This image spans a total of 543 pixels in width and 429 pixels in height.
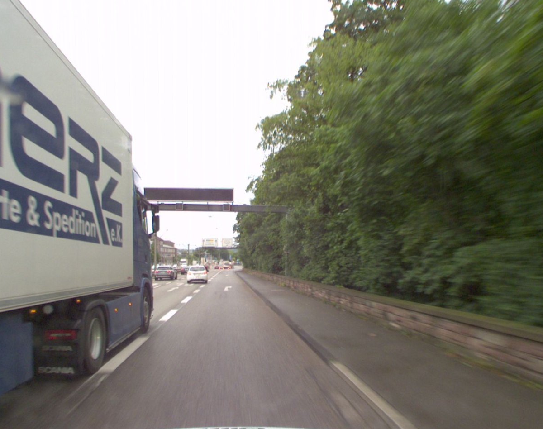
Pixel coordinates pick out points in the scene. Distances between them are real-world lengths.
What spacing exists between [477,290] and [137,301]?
7070 millimetres

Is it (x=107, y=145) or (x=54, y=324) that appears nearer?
(x=54, y=324)

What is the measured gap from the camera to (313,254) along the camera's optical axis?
21380 millimetres

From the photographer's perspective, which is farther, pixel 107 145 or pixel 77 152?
pixel 107 145

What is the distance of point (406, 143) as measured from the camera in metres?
7.60

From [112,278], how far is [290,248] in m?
19.9

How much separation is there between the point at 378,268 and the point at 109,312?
26.7 ft

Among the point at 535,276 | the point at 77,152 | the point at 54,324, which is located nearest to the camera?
the point at 54,324

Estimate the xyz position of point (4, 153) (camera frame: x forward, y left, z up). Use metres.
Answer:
(3.64, 2.32, 0.52)

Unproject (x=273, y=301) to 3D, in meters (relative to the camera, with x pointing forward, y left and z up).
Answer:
(17.17, -0.01, -3.40)

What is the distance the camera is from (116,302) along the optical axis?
707 cm

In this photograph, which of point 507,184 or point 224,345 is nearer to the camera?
point 507,184

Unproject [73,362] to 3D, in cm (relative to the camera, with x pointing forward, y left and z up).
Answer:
(528, 257, -189)

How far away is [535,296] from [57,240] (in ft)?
19.5

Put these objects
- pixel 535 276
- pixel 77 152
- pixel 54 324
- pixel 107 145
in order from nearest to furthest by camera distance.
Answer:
pixel 54 324, pixel 77 152, pixel 535 276, pixel 107 145

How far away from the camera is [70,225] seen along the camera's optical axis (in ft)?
16.8

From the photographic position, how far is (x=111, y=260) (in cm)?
683

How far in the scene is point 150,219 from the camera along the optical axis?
32.7 ft

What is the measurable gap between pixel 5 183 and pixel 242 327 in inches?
298

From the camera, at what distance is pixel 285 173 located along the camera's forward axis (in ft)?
64.0

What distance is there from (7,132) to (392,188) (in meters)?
11.1

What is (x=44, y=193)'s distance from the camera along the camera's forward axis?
14.5 ft

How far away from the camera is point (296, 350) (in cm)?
759
